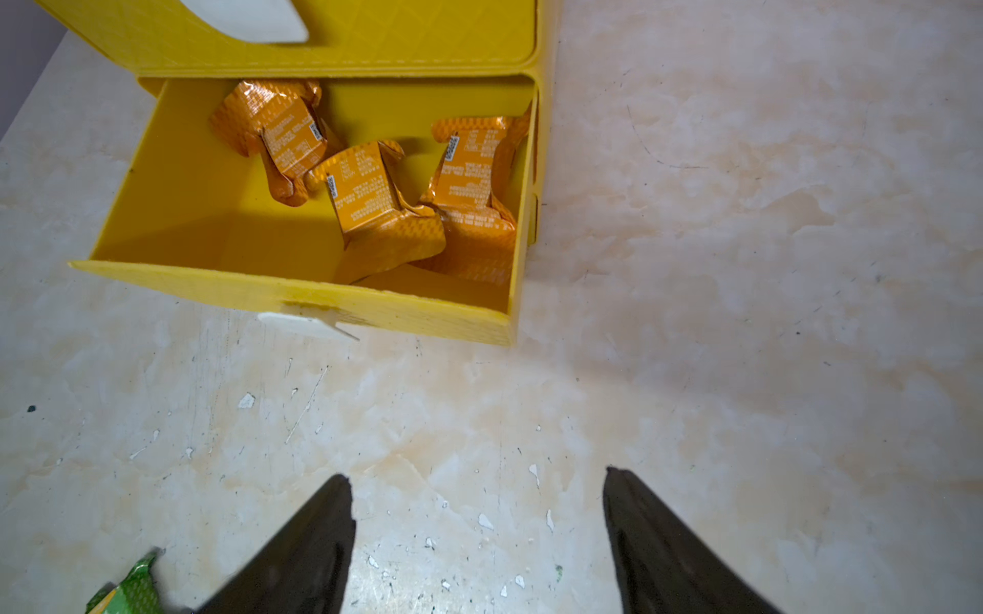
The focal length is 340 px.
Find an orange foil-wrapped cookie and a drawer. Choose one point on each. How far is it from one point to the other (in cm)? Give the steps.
Orange foil-wrapped cookie: pixel (466, 193), depth ~ 17.7 cm
Drawer: pixel (199, 237), depth ~ 19.2 cm
Difference in the image plane ~ 15.1 cm
Depth difference = 19.2 - 17.7 = 1.5 cm
Straight-line distance = sqrt(difference in the image plane**2 + depth difference**2) = sqrt(15.1**2 + 1.5**2) = 15.2 cm
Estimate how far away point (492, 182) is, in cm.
17.8
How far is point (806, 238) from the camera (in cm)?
23.9
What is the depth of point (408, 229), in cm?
18.0
